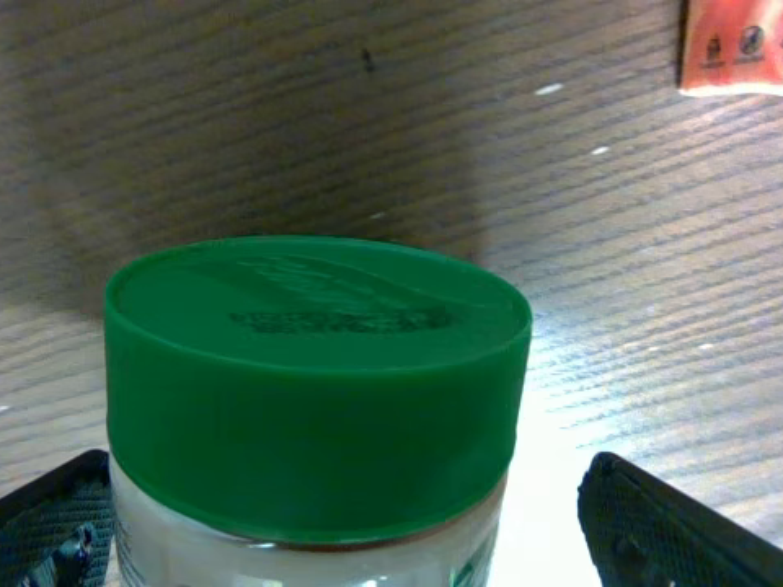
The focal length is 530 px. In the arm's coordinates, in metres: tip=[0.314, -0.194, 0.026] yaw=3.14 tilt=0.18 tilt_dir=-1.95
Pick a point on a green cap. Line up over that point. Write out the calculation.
Green cap: pixel (353, 442)
Going straight down, the gripper lands at: (331, 391)
Offset right in the picture ≈ 0.000 m
Offset up in the picture ≈ 0.023 m, ignoring height (the point only appears below the landing spot because of the viewpoint)
Picture right, in the arm's axes = (cos(yaw), sin(yaw)) = (cos(3.14), sin(3.14)) = (-1.000, 0.002)
Picture up, in the arm's axes = (-sin(yaw), cos(yaw)) = (-0.002, -1.000)
Move = offset right · picture right + offset up · picture up = 0.000 · (-1.000, 0.002) + 0.023 · (-0.002, -1.000) = (0.000, -0.023) m
Goal = tip + move = (0.314, -0.194) + (0.000, -0.023) = (0.314, -0.217) m
Length of the move = √(0.000² + (-0.023)²) = 0.023 m
Lined up before the move (within 0.02 m)? 0.023 ≥ 0.02, so no
